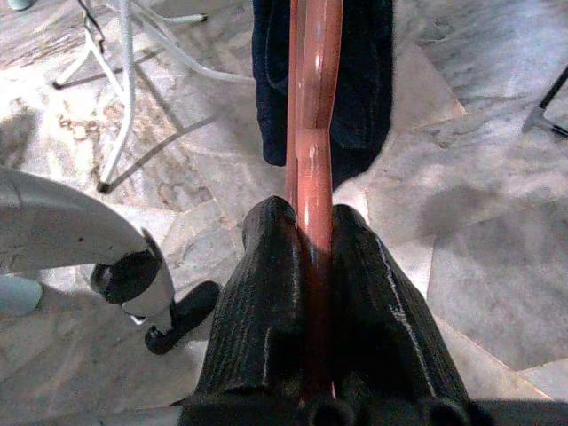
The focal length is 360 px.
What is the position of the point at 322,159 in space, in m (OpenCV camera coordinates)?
(0.009, -0.012, 0.088)

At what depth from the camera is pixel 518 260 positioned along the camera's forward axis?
29.82 inches

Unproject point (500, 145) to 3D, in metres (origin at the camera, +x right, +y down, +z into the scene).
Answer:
(0.540, -0.164, 0.899)

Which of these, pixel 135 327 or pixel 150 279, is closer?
pixel 150 279

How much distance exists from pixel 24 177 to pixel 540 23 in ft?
4.487

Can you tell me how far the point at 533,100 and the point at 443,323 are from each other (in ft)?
2.177

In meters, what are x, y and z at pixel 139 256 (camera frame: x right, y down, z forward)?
(-0.190, 0.060, 0.474)

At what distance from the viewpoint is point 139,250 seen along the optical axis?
0.477m

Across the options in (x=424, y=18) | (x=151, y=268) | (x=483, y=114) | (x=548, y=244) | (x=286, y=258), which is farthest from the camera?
(x=424, y=18)

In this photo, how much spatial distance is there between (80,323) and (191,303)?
277 millimetres

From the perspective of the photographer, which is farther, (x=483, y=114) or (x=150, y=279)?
(x=483, y=114)

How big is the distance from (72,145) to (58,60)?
459mm

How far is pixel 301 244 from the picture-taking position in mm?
79

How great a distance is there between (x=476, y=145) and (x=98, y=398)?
103.5 centimetres

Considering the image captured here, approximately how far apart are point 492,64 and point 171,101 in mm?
954

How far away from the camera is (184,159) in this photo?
1.001m

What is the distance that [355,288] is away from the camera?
2.54 inches

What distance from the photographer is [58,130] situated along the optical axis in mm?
1133

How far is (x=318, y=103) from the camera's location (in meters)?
0.087

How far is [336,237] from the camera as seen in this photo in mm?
80

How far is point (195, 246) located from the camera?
2.838ft

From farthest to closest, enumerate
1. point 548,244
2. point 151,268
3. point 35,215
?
point 548,244 → point 151,268 → point 35,215

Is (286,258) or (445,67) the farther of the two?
(445,67)
